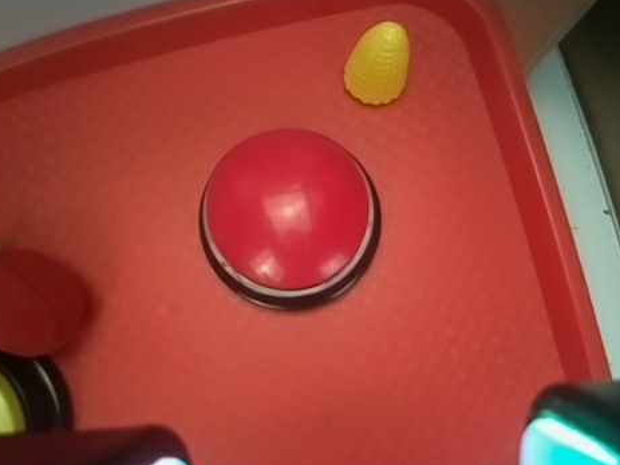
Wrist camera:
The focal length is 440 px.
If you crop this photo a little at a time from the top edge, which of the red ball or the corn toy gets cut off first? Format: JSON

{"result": "the corn toy"}

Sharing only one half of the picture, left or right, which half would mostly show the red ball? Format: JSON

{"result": "left"}

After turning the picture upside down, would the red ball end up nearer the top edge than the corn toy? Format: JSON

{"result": "yes"}

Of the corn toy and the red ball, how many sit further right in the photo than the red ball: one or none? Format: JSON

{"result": "one"}

